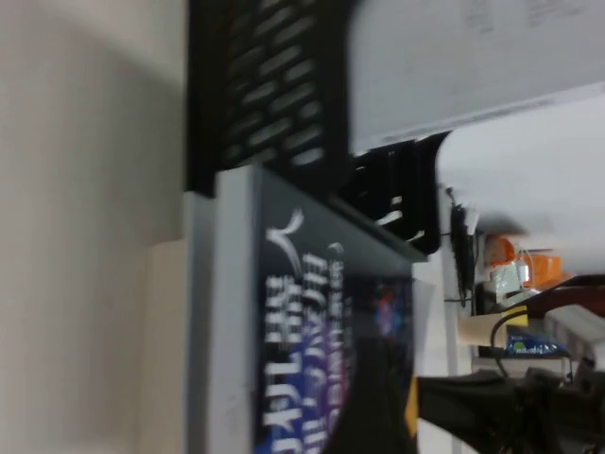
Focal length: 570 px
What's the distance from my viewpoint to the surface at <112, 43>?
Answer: roughly 31 cm
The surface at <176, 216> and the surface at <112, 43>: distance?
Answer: roughly 10 cm
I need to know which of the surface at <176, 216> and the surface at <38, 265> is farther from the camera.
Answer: the surface at <176, 216>
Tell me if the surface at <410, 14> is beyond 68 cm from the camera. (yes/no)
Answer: no
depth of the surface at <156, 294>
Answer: roughly 30 cm
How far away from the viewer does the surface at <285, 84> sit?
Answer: roughly 31 cm
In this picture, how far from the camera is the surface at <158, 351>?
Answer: roughly 29 cm
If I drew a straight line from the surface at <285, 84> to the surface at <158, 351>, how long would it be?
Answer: roughly 16 cm
